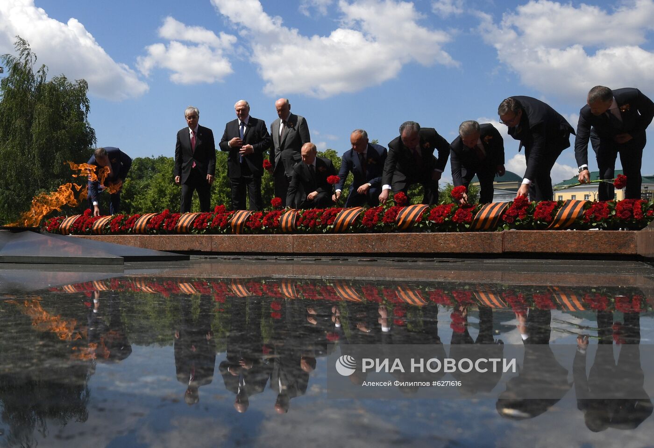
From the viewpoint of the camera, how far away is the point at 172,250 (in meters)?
11.2

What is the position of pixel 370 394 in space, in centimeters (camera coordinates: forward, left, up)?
(121, -9, -34)

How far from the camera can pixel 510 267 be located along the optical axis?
5918 millimetres

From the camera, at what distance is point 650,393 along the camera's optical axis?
3.92ft

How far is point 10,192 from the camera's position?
35312 millimetres

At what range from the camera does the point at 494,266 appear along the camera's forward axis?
6.20 m

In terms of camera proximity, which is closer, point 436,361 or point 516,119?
point 436,361

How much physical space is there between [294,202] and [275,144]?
124cm

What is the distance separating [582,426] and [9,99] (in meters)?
39.9

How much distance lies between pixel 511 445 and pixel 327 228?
27.4ft

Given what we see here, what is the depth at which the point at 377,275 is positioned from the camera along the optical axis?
471 centimetres

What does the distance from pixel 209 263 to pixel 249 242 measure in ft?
8.56

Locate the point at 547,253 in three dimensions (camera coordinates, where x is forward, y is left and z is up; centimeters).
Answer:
(723, -263, -36)

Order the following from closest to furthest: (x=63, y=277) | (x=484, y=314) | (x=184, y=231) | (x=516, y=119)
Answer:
1. (x=484, y=314)
2. (x=63, y=277)
3. (x=516, y=119)
4. (x=184, y=231)

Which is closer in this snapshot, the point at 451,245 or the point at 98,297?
the point at 98,297

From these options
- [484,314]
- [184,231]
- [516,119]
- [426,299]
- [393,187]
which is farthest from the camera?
[184,231]

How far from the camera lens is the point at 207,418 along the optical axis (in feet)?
3.45

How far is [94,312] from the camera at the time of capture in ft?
8.05

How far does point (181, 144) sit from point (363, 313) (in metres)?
9.91

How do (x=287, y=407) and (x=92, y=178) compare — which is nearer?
(x=287, y=407)

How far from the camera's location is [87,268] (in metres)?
5.73

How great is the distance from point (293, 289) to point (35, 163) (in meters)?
36.4

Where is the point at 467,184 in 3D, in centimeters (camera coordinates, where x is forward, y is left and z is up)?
(910, -211, 59)
